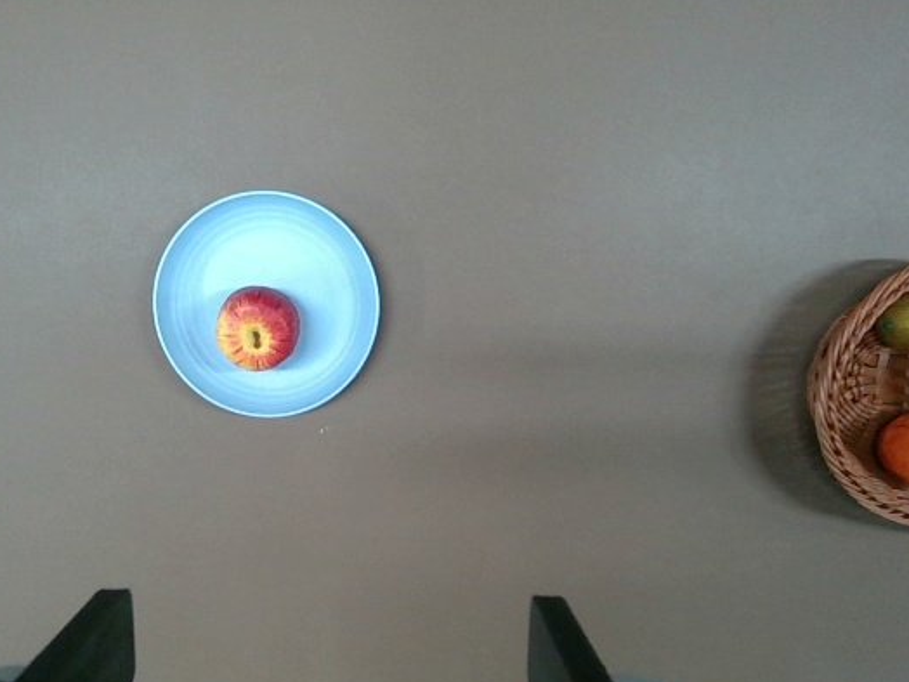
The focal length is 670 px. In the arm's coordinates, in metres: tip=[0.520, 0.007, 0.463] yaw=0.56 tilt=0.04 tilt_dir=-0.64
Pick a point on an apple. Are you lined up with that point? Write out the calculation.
Apple: at (259, 320)
Spot straight below the gripper: (357, 385)
Gap right in the picture ~ -0.079 m
Gap up in the picture ~ 0.065 m
Picture right, in the arm's axes = (cos(yaw), sin(yaw)) = (cos(0.56), sin(0.56)) = (0.847, 0.531)
Picture up, in the arm's axes = (-sin(yaw), cos(yaw)) = (-0.531, 0.847)
Move = gap right * picture right + gap up * picture up = -0.079 * (0.847, 0.531) + 0.065 * (-0.531, 0.847) = (-0.101, 0.013) m
Goal = tip + move = (0.520, 0.007) + (-0.101, 0.013) = (0.419, 0.020) m
Distance to move = sqrt((-0.101)**2 + 0.013**2) = 0.102 m
Lined up (within 0.02 m)? 0.102 >= 0.02, so no
